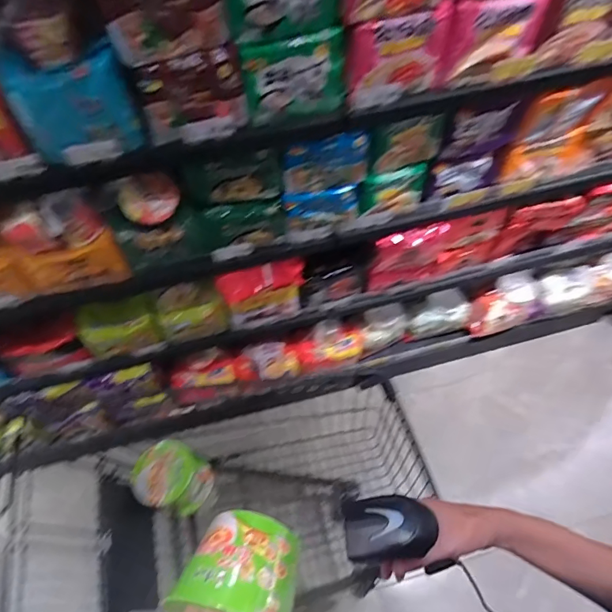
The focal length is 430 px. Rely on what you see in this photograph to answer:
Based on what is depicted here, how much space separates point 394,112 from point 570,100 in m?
0.386

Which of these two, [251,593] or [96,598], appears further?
[96,598]

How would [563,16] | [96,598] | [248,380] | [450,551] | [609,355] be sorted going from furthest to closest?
[609,355] → [248,380] → [563,16] → [96,598] → [450,551]

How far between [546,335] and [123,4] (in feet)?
5.566

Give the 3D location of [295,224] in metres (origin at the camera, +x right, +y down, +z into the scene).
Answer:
(-0.028, -0.182, 1.049)

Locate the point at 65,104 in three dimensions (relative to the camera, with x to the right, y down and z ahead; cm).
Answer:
(-38.9, -31.7, 72.9)

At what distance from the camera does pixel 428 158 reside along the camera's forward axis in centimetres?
102.1

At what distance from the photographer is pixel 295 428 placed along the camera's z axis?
1.042m

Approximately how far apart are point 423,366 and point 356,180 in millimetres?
884

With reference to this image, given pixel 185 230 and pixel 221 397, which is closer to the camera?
pixel 185 230

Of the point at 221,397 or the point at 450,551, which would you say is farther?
the point at 221,397

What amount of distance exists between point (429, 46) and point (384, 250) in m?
0.441

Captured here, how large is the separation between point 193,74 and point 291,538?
0.717 meters

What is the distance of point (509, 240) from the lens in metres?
1.321

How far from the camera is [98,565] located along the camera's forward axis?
2.311 ft

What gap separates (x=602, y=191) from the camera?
1227 millimetres

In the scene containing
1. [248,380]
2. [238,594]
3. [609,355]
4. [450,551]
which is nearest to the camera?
[238,594]

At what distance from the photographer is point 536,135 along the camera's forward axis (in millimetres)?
1058

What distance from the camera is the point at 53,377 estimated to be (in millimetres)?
1181

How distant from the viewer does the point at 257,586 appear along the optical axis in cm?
38.1

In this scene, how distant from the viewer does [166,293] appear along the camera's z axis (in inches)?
43.20

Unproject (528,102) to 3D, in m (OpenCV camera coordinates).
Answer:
(0.441, -0.394, 0.953)

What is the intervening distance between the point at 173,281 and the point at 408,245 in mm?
605
